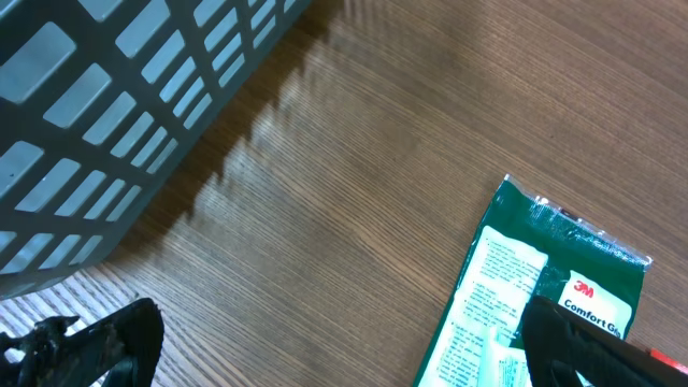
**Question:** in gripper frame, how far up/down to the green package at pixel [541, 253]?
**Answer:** 8.5 cm down

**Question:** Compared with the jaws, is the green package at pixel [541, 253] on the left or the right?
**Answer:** right

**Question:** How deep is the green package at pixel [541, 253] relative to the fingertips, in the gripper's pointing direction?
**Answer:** ~14.8 cm

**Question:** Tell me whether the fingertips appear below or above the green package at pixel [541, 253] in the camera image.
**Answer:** below

